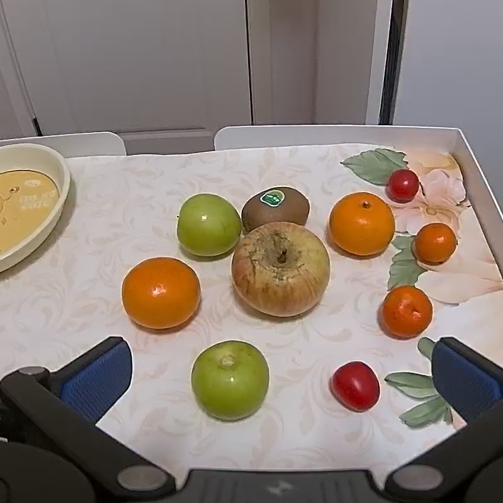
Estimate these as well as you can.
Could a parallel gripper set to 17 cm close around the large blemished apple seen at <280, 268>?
yes
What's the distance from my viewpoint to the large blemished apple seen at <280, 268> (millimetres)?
336 mm
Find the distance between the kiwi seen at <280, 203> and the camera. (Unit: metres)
0.412 m
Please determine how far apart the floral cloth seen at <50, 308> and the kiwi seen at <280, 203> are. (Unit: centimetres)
22.5 cm
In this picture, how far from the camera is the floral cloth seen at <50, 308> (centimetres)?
37.4 cm
